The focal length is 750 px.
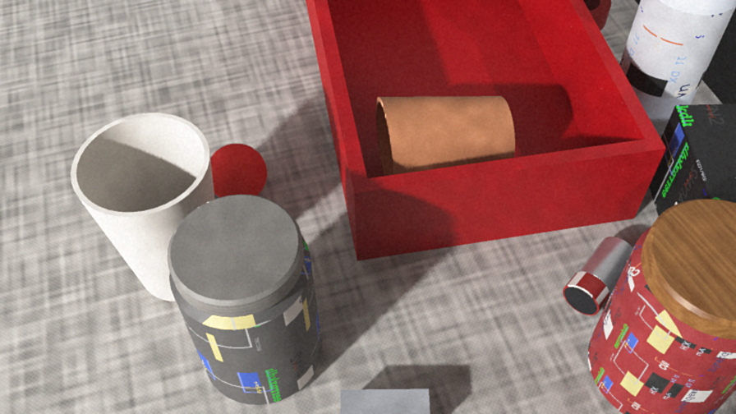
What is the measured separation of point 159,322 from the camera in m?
0.485

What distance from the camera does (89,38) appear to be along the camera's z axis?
25.90 inches

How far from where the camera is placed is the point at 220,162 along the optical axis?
514mm

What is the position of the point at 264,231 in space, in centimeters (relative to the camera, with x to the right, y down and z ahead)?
(-5.3, 1.2, 38.0)

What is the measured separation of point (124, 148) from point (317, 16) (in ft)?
0.599

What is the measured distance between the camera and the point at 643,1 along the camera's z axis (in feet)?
1.697

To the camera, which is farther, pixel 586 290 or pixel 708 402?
pixel 586 290

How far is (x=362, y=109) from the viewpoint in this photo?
0.596m

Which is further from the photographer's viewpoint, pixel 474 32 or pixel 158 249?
pixel 474 32

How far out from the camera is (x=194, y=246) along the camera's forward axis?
37.5 cm

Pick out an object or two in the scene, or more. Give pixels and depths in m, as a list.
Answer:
- battery (597, 276): 0.472 m
- jar (247, 296): 0.357 m
- cup (143, 181): 0.479 m

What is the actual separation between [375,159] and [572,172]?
0.154 m

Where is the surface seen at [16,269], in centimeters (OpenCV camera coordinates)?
(-24.1, 4.3, 51.1)

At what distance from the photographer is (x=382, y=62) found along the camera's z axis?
0.630 m

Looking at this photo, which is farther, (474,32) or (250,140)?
(474,32)

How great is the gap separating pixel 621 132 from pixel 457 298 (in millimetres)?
160

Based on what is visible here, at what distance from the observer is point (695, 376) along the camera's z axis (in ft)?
1.236

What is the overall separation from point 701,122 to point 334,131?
0.250 m
